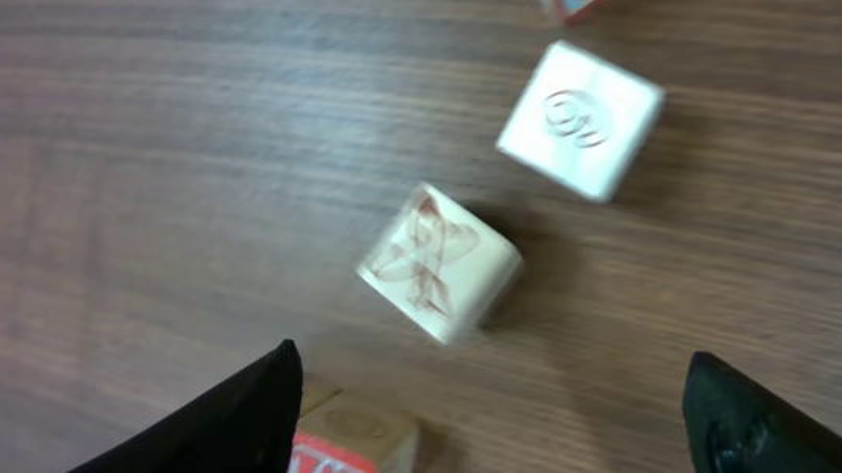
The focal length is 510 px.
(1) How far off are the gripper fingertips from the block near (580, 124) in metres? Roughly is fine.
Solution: 0.06 m.
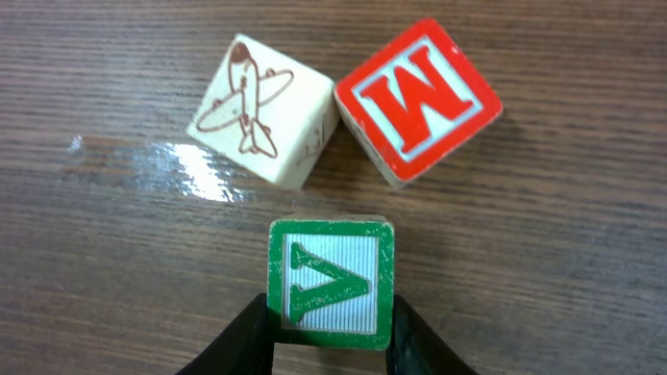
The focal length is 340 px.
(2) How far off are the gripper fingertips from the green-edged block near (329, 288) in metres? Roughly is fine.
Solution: 0.02 m.
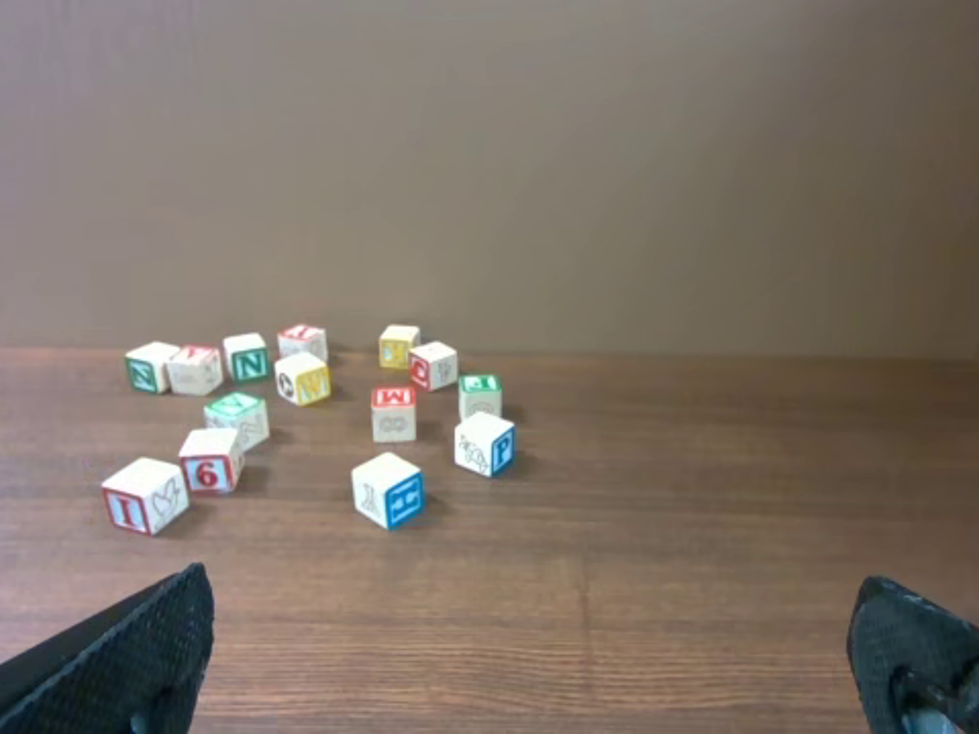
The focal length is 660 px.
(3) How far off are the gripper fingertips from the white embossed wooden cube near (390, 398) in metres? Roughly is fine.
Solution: 0.40 m.
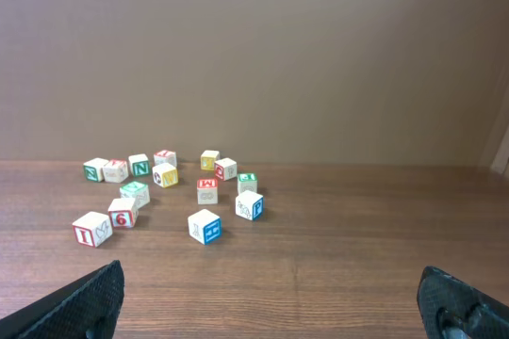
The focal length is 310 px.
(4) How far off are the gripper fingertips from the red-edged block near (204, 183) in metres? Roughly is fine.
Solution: 0.40 m.
